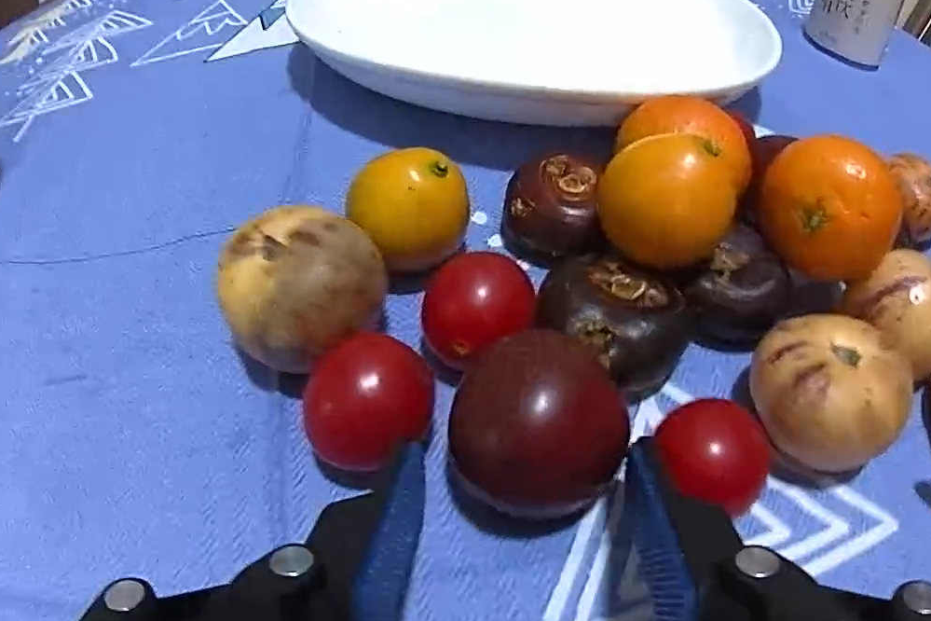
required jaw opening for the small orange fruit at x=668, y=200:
3.7 cm
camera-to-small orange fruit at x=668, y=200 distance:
13.9 cm
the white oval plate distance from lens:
29.1 cm
